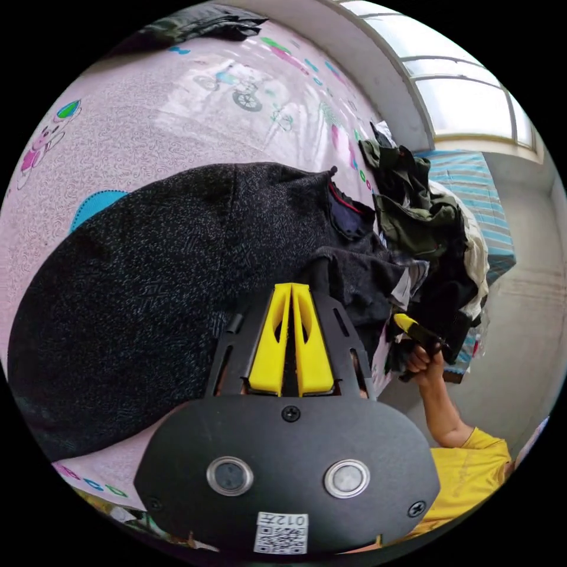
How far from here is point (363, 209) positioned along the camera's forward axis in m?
0.367

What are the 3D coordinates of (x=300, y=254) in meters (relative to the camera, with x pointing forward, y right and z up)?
(0.232, 0.022, 0.050)

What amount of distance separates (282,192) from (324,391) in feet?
0.763

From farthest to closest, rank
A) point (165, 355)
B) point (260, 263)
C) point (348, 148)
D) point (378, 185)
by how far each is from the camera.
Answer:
1. point (378, 185)
2. point (348, 148)
3. point (260, 263)
4. point (165, 355)

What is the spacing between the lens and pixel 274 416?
4.6 centimetres

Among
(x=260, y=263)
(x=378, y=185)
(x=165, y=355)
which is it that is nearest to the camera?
(x=165, y=355)

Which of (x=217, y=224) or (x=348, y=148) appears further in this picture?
(x=348, y=148)

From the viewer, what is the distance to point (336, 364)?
6.9cm

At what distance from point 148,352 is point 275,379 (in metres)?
0.135

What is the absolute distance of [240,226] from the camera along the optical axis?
16.8 cm

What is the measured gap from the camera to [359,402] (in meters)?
0.048

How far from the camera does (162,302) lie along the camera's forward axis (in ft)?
0.415

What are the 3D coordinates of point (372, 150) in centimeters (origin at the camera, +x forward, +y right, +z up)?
(44.5, 32.9, 52.7)

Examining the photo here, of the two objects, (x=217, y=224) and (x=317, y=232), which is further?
(x=317, y=232)

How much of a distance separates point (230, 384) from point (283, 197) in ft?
0.741

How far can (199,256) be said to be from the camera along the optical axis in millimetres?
148

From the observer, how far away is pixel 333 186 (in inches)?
11.26

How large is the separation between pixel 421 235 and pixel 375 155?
13.77 inches

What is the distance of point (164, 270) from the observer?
127 mm

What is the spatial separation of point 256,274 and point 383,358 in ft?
2.608

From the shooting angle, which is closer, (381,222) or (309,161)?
(309,161)

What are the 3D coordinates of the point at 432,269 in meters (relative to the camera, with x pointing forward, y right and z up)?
(0.549, 0.637, 0.086)

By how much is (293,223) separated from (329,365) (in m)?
0.201
